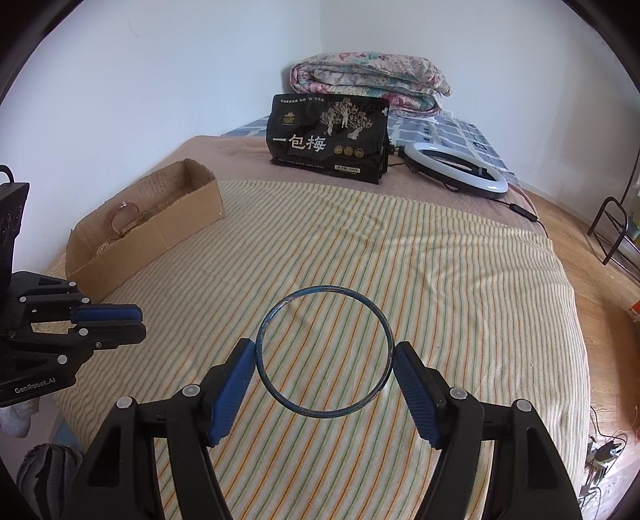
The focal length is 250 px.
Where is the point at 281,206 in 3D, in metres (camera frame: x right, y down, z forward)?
(-0.060, -0.106, 0.350)

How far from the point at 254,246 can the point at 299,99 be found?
1.024 ft

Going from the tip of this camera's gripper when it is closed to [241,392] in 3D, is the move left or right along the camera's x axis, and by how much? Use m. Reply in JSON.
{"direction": "left", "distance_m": 0.034}

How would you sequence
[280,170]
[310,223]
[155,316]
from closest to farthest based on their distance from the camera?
1. [155,316]
2. [310,223]
3. [280,170]

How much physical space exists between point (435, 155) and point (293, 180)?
0.387 meters

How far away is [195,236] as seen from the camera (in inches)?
12.26

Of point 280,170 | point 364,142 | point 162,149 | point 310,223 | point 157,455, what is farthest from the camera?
point 162,149

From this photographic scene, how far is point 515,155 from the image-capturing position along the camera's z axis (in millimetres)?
1099

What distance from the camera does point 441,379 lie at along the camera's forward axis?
8.1 cm

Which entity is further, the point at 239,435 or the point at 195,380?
the point at 195,380

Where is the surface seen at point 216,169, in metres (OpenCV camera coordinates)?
(-0.231, -0.237, 0.466)

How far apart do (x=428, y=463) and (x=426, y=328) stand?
0.124m

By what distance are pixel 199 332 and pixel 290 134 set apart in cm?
38.4

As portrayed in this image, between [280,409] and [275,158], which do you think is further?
[275,158]

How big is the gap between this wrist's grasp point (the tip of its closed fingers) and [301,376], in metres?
0.077

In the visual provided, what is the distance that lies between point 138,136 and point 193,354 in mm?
652

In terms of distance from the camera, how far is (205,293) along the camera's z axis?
0.244 metres

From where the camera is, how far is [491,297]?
0.233 metres

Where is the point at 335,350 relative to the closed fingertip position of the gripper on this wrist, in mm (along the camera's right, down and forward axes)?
(10, 26, 77)

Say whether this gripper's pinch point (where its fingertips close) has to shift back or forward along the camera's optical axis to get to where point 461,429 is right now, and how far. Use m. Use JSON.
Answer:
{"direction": "back", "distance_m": 0.076}

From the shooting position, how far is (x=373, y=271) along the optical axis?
0.261m

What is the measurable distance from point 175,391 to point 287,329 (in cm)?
12.2

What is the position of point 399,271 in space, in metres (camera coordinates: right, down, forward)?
(0.085, -0.008, 0.262)

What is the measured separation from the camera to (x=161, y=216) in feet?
0.831

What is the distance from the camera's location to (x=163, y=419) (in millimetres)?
60

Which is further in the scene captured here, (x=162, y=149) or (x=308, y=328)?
(x=162, y=149)

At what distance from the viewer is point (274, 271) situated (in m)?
0.264
